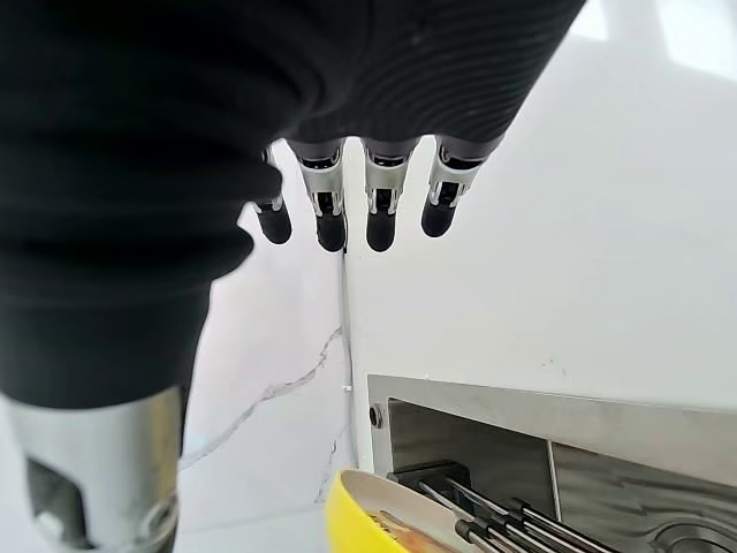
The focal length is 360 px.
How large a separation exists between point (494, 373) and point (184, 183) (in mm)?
276

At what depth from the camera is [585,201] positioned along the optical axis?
7.71 inches

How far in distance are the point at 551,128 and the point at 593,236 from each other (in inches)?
2.89

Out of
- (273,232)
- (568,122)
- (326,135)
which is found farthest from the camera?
(568,122)

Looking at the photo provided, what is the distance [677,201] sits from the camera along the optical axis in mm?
152

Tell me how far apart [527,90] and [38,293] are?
0.305 ft

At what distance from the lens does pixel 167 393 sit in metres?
0.063

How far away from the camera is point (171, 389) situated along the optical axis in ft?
0.208

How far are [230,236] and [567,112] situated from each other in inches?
8.76

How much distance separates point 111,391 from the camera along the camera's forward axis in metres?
0.056

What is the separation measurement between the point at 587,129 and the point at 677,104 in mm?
45

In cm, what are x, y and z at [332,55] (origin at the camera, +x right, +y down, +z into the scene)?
(-0.3, -3.6, 5.5)

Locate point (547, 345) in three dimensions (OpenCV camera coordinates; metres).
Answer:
(0.123, 0.031, 0.227)

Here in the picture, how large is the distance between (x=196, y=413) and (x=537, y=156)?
47.3 centimetres

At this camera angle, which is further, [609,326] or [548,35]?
[609,326]

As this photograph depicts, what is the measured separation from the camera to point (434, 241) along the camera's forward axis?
36.9cm

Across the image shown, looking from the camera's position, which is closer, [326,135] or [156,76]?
[156,76]

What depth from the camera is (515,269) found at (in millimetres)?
253

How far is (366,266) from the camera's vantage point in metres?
0.594

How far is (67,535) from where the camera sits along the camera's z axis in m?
0.062

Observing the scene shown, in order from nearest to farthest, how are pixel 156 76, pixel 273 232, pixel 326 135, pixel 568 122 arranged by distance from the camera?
1. pixel 156 76
2. pixel 326 135
3. pixel 273 232
4. pixel 568 122

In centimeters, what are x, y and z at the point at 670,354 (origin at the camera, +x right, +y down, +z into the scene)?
(13.8, 2.5, 15.6)

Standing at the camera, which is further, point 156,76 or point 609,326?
point 609,326
